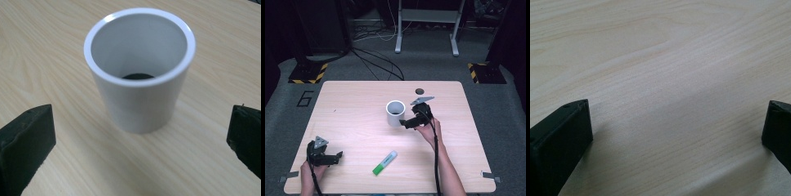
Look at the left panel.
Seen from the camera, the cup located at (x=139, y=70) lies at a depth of 207 millimeters.
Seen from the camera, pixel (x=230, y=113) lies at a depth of 207 millimeters.
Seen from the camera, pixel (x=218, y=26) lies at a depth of 284 millimeters.
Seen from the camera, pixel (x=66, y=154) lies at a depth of 192 millimeters.
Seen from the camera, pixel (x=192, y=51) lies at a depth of 130 millimeters.
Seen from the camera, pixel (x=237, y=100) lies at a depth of 214 millimeters.
